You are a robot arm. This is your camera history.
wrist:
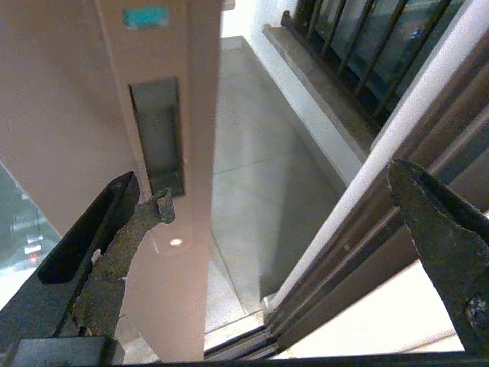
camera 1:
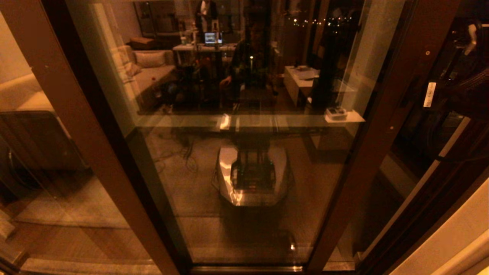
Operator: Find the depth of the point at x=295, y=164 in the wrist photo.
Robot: approx. 1.235 metres
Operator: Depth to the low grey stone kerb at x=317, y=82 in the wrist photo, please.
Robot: approx. 1.112 metres
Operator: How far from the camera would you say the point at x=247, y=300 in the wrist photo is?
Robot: approx. 0.980 metres
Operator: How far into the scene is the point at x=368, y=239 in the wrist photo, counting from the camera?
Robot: approx. 0.459 metres
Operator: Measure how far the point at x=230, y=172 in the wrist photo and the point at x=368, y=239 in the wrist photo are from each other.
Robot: approx. 0.767 metres
